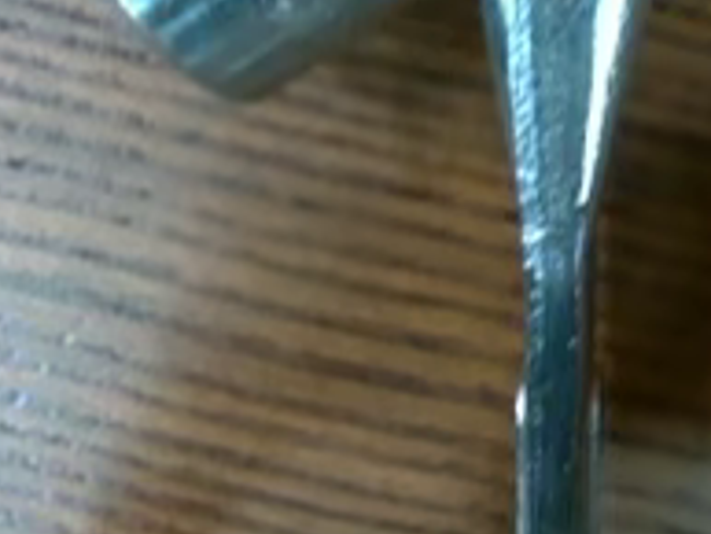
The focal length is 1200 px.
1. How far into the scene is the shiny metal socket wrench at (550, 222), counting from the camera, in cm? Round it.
I'd say 7cm.
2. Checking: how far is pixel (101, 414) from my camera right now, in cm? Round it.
It's 10cm away.
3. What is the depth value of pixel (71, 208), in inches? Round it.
4in from the camera.
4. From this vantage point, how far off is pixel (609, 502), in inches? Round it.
Close to 4in.
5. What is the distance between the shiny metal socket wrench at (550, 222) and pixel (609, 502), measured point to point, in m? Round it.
Around 0.03m, point to point.
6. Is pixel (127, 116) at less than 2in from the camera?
no
